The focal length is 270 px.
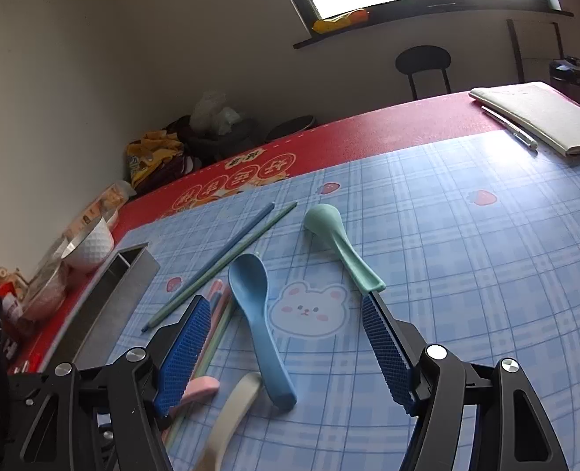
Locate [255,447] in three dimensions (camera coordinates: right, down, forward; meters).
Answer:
(-0.021, 0.132, 0.130)

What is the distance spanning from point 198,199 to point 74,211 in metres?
0.671

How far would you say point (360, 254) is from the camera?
8.81 inches

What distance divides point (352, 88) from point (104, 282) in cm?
116.3

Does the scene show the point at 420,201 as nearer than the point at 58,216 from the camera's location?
Yes

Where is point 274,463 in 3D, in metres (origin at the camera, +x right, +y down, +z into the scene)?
(-0.008, 0.135, 0.118)

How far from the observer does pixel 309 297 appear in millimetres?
212

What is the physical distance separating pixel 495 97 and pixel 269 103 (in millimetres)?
1055

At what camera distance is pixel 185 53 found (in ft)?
3.486

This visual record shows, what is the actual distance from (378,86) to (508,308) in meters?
1.165

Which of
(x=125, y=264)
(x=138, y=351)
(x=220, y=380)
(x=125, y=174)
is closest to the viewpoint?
(x=138, y=351)

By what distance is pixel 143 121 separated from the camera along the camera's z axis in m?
1.114

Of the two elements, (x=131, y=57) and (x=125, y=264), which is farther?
(x=131, y=57)

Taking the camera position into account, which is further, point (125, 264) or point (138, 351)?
point (125, 264)

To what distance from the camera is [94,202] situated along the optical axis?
733mm

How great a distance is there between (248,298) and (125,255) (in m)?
0.267

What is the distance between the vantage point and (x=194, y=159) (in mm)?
1012

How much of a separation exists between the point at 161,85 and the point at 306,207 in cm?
136.2

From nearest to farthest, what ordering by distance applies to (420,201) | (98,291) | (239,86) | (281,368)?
1. (281,368)
2. (420,201)
3. (98,291)
4. (239,86)

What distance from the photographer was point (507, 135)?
0.810 feet

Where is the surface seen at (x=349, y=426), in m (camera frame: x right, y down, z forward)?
(0.034, 0.108, 0.123)

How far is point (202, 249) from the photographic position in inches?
13.51

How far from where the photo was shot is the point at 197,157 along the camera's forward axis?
105.0 centimetres
